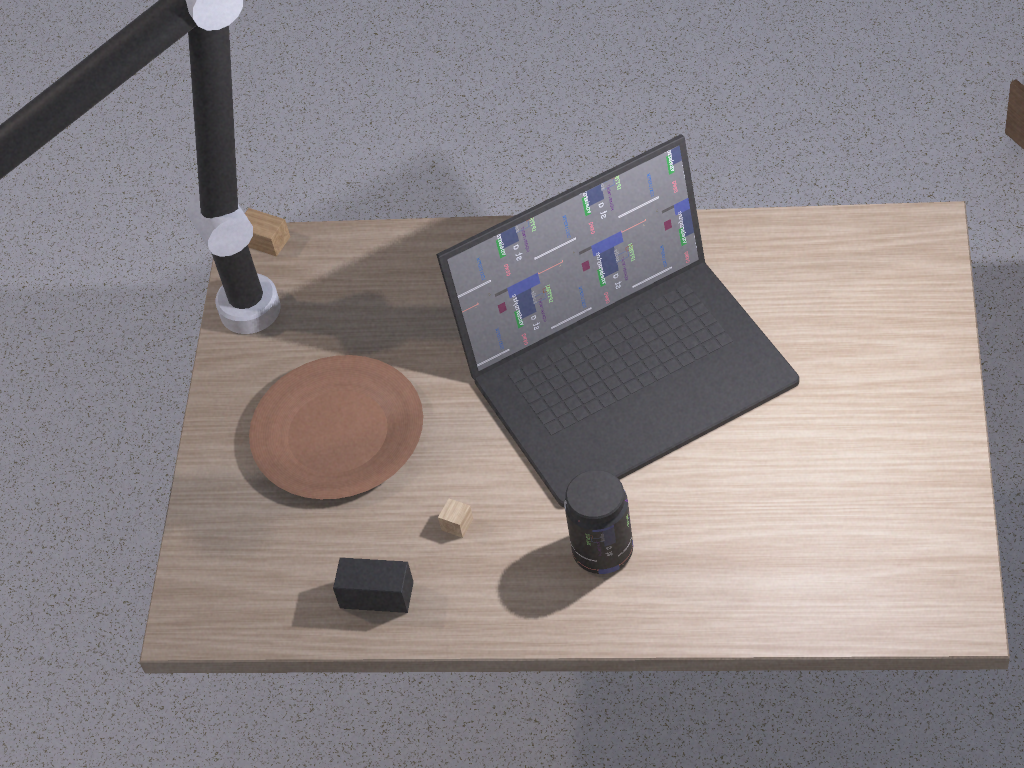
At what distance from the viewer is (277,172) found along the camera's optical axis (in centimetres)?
382.9

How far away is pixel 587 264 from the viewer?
260.1 centimetres

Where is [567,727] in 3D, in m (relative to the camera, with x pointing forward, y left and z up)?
(3.091, -0.082, -0.510)

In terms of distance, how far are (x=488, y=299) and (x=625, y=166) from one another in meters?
0.233

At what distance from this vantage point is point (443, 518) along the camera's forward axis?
8.152 ft

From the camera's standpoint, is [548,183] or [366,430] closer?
[366,430]

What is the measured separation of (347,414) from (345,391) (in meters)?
0.037

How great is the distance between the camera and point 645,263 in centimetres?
264.7

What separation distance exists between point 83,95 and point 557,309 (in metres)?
0.653

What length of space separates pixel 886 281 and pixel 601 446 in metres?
0.439

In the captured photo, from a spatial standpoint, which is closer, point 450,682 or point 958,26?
point 450,682

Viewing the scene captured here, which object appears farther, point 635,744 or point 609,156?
point 609,156

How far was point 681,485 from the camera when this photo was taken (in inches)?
98.81

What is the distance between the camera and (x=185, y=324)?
3.637 m

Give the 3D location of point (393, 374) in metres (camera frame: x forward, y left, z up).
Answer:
(2.639, 0.150, 0.012)

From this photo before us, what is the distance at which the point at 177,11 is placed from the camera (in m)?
2.316

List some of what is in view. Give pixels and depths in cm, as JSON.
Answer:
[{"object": "jar", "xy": [598, 522], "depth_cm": 235.8}, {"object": "plate", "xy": [336, 427], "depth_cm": 261.4}]

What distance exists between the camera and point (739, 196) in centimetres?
367.0
